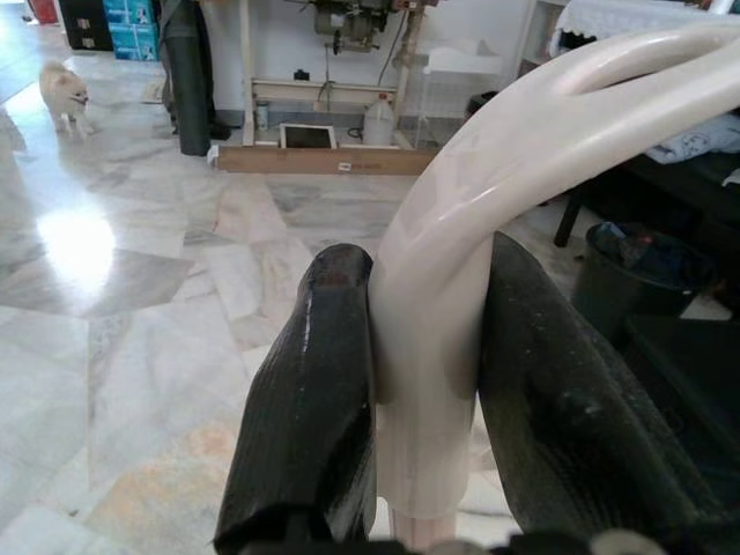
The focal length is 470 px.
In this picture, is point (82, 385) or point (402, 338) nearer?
point (402, 338)

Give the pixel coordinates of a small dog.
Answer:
[65,86]

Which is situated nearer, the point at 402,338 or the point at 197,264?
the point at 402,338

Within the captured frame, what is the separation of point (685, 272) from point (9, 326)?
1555 mm

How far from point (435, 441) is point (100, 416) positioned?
978 mm

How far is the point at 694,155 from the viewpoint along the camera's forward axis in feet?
3.740

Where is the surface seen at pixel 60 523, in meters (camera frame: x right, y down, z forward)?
(-0.484, 0.396, 0.721)

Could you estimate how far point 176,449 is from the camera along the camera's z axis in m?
0.841

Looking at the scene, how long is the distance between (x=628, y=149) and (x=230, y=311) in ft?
3.820

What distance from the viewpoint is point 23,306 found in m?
1.097

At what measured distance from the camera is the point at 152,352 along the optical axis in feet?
3.352

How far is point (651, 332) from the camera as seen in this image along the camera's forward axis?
2.891 ft

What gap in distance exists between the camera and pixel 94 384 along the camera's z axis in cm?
93.4

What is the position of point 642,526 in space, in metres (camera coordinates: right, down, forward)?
(0.045, 0.043, 0.078)

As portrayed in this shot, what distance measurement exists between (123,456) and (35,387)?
0.263 meters

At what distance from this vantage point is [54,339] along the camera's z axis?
40.24 inches

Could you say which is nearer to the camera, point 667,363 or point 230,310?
point 667,363

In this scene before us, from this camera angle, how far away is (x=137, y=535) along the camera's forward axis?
71.7 cm
